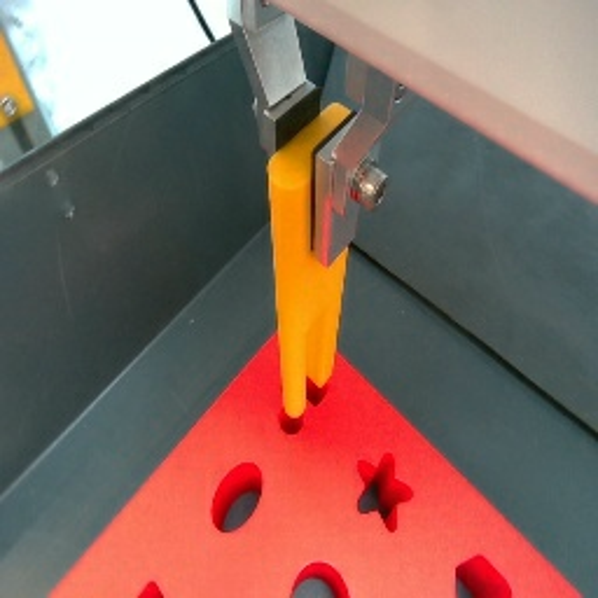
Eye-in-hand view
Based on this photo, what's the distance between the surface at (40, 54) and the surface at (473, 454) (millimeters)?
422 mm
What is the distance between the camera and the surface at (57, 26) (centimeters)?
28.5 cm
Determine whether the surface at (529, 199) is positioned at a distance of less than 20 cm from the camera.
no
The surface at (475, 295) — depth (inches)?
13.5 in
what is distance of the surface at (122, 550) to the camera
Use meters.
0.217 m
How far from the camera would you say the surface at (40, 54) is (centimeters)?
28.3 cm
